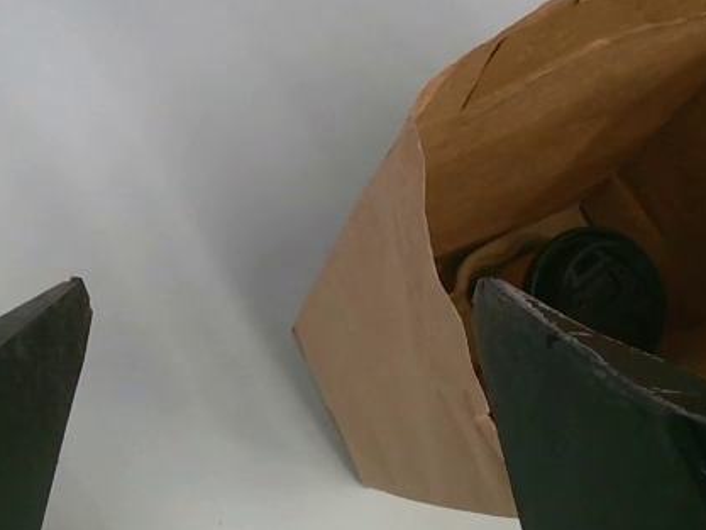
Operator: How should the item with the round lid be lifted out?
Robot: Keep it upright and grip it gently.
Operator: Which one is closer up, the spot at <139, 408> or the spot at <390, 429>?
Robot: The spot at <390, 429>.
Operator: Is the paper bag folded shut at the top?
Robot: No, it's open.
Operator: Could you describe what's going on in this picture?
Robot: An open brown paper bag sits on a pale, smooth surface, with a round black lid and some tan material visible inside it. Two dark gripper fingers come in from the left and right edges, and the right one overlaps the bag's opening.
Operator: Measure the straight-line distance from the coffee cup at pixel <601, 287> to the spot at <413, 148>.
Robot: 24.7 centimeters.
